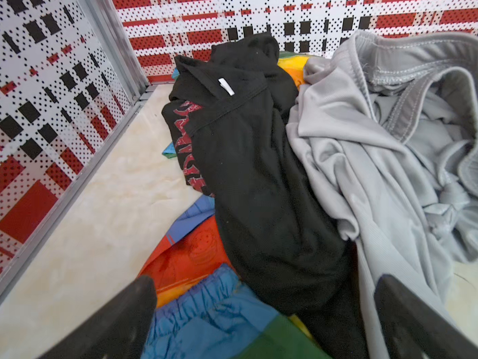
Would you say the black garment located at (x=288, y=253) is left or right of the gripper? Right
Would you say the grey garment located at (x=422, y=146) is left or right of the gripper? Right
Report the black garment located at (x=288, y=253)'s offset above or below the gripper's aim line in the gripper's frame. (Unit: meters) Down by 0.053 meters
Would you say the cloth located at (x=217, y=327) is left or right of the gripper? Left
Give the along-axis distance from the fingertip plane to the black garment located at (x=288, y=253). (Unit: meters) 0.066 meters
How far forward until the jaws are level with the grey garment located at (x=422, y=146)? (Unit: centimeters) 11.0 centimeters
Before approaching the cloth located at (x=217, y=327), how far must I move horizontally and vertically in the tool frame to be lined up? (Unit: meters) Left by 0.031 meters, then down by 0.083 meters
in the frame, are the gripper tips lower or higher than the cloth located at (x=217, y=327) Higher
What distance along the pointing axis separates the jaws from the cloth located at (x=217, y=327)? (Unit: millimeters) 33 millimeters
